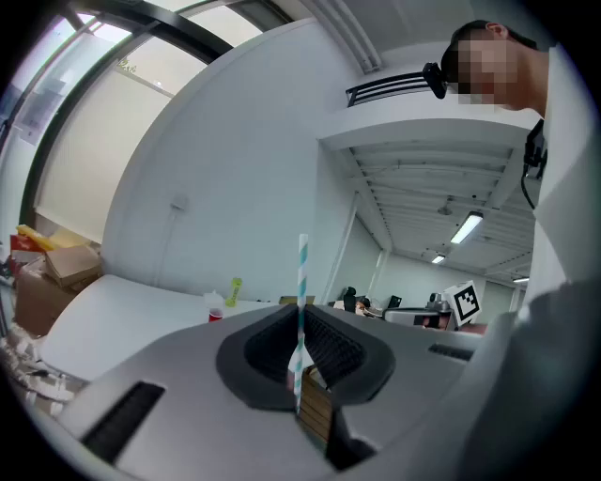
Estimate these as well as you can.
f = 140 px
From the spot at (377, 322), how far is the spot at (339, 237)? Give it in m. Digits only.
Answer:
1.966
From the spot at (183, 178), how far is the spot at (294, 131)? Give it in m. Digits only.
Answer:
0.949
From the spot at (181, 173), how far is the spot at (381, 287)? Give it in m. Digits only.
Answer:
6.482
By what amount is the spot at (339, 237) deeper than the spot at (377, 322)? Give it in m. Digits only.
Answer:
1.899
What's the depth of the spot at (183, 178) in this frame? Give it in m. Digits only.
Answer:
0.597
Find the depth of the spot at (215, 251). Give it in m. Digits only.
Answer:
0.817
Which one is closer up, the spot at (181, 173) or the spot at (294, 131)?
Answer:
spot at (181, 173)
